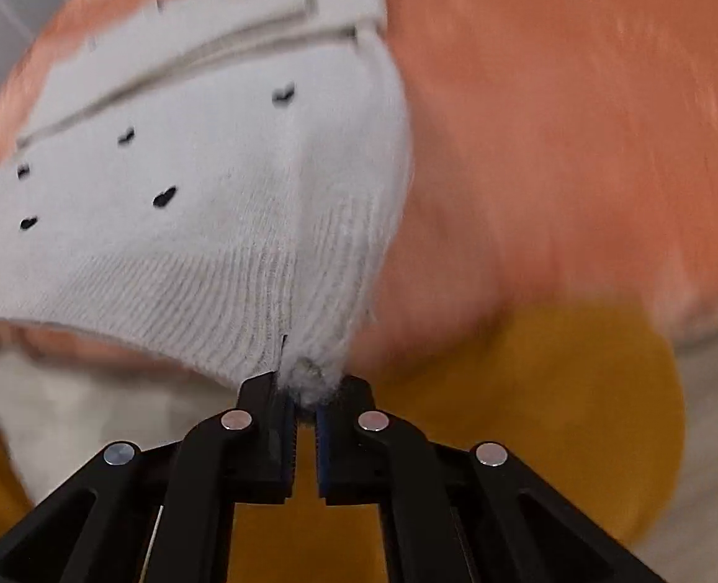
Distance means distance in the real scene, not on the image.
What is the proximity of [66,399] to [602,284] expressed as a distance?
37.7 centimetres

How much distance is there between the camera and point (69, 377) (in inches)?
9.08

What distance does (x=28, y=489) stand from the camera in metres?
0.199

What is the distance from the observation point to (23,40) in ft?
2.795

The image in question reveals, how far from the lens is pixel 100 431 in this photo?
0.698ft

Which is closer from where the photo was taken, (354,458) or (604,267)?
(354,458)

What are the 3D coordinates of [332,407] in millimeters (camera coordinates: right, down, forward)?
(-6, 29, 94)

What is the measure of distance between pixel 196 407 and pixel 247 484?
6.53 inches

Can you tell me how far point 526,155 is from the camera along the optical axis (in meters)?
0.227

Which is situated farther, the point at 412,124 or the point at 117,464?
the point at 412,124

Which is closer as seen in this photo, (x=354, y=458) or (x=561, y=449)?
(x=354, y=458)

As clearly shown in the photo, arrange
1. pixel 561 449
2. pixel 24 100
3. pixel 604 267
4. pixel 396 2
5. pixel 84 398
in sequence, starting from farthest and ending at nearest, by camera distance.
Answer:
pixel 24 100
pixel 396 2
pixel 84 398
pixel 604 267
pixel 561 449

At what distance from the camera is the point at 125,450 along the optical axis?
67mm

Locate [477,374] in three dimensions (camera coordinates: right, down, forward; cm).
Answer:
(6.2, 4.4, 19.0)

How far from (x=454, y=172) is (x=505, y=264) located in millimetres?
68

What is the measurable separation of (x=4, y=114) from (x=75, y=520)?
76.9 centimetres

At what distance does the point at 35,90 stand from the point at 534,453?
79.4 centimetres

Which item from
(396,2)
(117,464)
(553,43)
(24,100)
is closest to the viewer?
(117,464)

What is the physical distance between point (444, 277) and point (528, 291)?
50 mm

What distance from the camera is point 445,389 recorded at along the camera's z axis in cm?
19.0

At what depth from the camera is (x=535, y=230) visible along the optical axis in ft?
0.692

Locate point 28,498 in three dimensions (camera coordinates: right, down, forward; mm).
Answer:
(-263, 189, 195)

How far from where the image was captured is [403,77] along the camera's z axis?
26.6 cm
